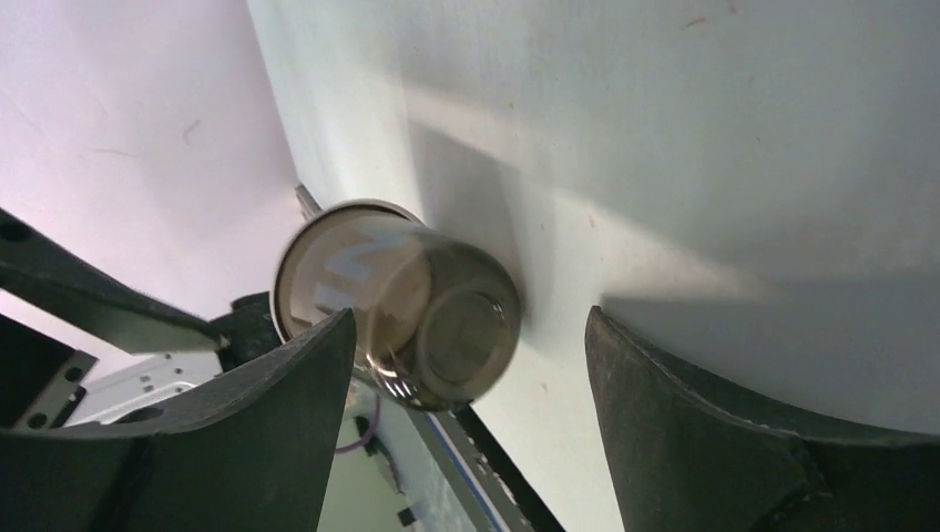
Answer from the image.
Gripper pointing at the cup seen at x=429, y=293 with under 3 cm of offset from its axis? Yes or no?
yes
